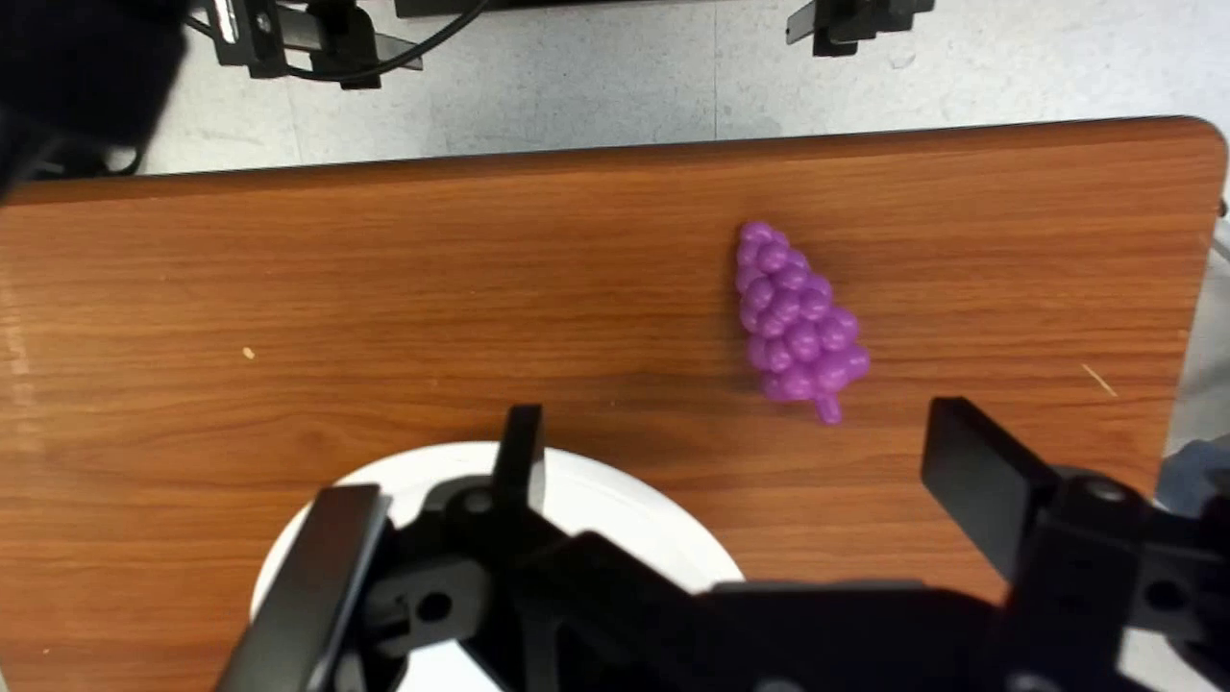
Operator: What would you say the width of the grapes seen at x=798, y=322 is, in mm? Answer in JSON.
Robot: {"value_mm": 35}
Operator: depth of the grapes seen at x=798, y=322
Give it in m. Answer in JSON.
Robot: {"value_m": 0.250}
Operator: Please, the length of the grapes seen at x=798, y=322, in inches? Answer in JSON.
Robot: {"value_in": 3.2}
